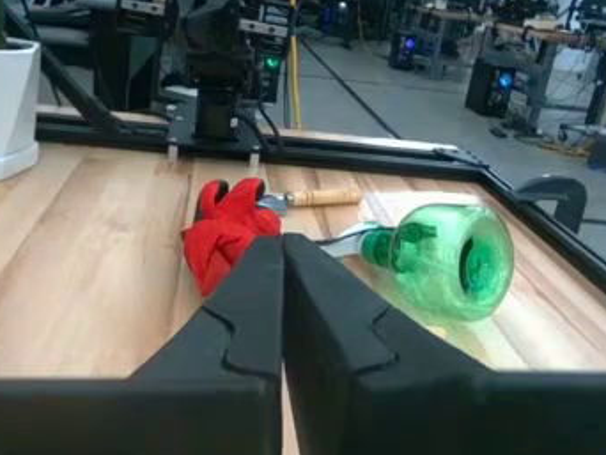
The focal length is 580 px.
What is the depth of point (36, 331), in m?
0.386
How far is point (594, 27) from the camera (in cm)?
435.9
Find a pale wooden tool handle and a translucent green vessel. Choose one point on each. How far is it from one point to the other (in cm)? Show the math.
Pale wooden tool handle: at (342, 195), depth ≈ 66.3 cm
Translucent green vessel: at (445, 252), depth ≈ 42.1 cm
Offset in the image plane ≈ 3.8 cm
Depth offset = 66.3 − 42.1 = 24.2 cm
Distance = √(offset in the image plane² + depth offset²) = √(3.8² + 24.2²) = 24.5 cm
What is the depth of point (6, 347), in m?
0.367
